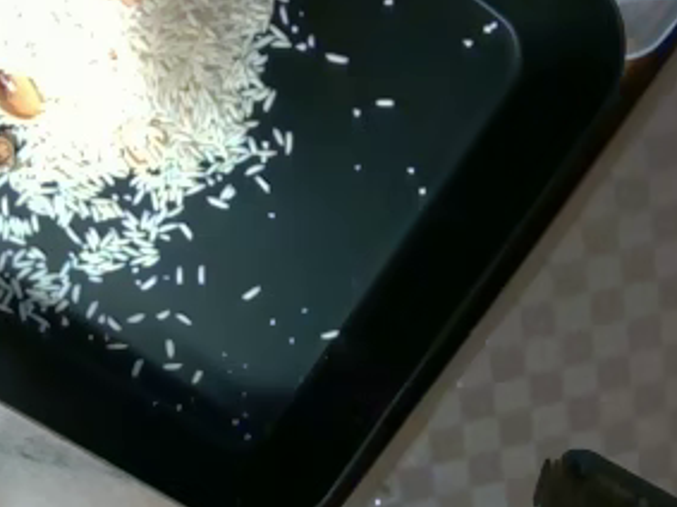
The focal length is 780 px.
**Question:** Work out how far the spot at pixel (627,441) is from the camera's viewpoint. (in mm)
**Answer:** The spot at pixel (627,441) sits about 302 mm away.

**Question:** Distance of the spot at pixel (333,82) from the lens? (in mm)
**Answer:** Depth: 247 mm.

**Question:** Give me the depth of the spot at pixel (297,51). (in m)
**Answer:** Approximately 0.242 m.

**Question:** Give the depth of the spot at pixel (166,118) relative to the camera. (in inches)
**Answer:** 9.2 in.

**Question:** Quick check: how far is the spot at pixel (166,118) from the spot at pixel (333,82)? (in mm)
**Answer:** Somewhere around 54 mm.

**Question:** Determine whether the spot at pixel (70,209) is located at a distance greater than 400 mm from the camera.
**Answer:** Nope

